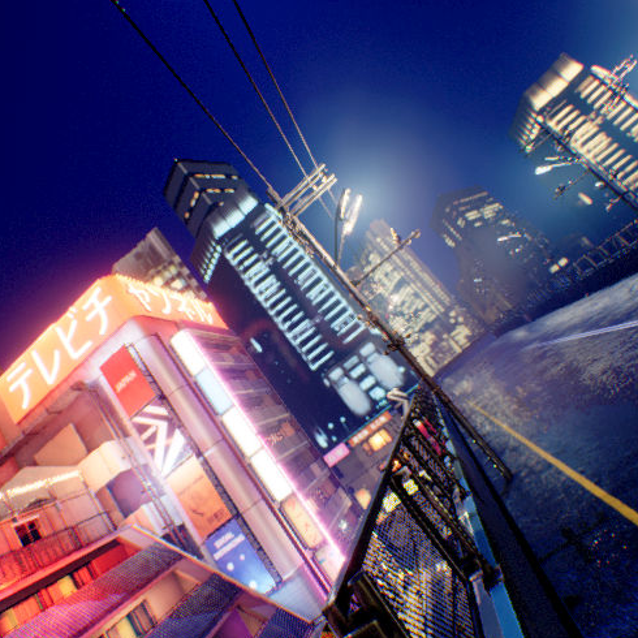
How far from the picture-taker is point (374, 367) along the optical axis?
77.3 metres

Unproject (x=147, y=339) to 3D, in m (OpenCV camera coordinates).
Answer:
(-12.15, 1.53, 28.68)

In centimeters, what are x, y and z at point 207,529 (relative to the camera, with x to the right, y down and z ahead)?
(-690, 1299, 2477)

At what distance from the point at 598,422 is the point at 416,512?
764 centimetres

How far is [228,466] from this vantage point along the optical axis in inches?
1025

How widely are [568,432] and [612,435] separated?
1.76m

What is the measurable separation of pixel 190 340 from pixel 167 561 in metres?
14.1

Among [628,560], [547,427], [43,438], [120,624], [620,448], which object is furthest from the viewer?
[43,438]

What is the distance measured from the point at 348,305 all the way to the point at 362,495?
45.7 metres

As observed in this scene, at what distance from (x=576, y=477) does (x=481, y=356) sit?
53.6m

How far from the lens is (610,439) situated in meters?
8.20

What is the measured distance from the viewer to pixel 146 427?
1048 inches

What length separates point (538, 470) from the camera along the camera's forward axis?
9.14m

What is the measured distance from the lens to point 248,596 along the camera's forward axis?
2042 centimetres

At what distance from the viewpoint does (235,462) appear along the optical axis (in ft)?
86.5

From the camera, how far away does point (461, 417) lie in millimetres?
10272

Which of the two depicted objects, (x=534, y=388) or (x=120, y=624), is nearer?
(x=534, y=388)

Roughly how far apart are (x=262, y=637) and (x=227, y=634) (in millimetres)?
2418

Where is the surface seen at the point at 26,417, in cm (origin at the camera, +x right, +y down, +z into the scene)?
(-2225, 756, 3015)

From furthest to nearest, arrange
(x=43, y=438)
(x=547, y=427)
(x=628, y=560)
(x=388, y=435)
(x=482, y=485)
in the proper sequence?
(x=388, y=435)
(x=43, y=438)
(x=547, y=427)
(x=482, y=485)
(x=628, y=560)

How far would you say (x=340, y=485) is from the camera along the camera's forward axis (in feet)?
128

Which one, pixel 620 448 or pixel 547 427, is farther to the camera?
pixel 547 427

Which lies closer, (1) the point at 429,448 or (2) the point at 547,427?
(1) the point at 429,448
